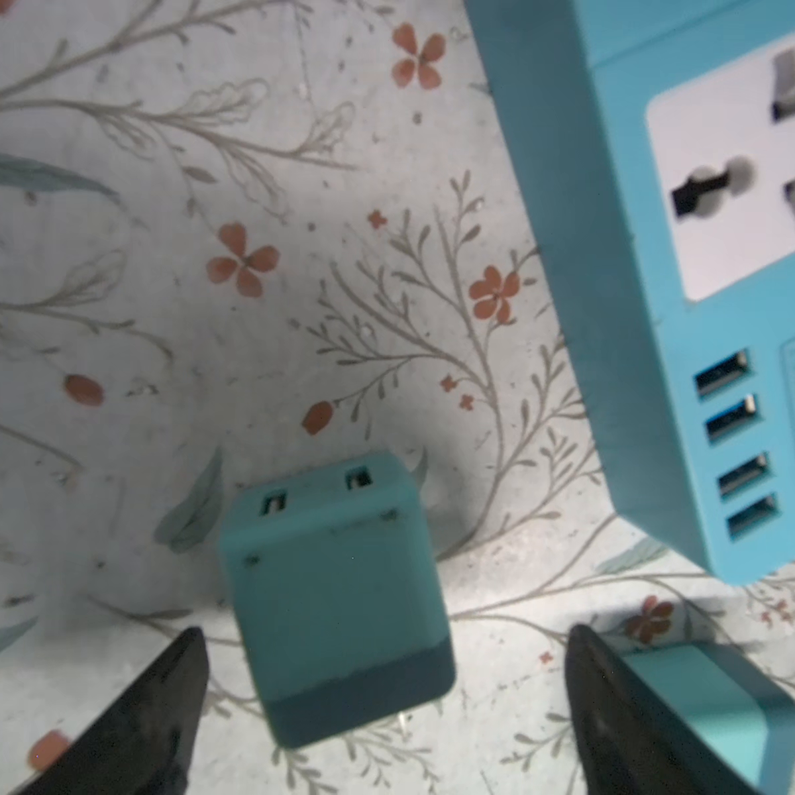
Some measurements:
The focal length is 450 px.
Input: Suppose the image is mirrored top-to-bottom; is the teal plug then positioned lower in it than the blue power strip?
Output: no
Input: With left and right reversed by mistake, which of the teal plug or the blue power strip would be picked as 'the one on the left'?
Output: the blue power strip
Input: If the blue power strip were shoved sideways into the teal plug, which side of the blue power strip would take the hit, right or left, as the camera sees it?
Output: left
